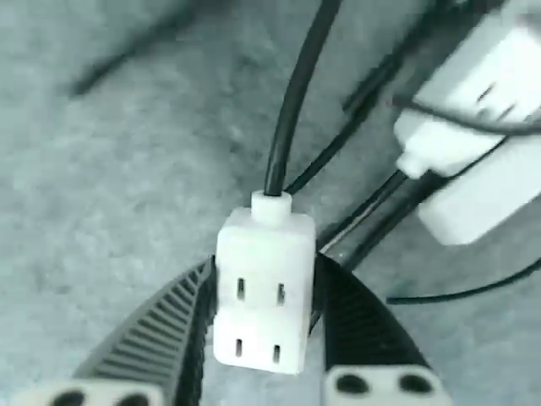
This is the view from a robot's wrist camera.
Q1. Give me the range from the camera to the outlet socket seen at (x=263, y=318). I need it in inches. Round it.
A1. It's about 5 in away.

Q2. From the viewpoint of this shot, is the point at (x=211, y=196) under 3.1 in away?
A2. no

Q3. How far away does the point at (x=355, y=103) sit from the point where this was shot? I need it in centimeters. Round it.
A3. Around 15 cm.

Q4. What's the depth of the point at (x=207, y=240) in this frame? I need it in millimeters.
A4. Somewhere near 189 mm.

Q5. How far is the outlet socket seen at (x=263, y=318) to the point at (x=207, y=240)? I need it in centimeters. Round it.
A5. approx 8 cm

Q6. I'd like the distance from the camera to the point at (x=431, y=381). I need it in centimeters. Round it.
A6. About 7 cm.

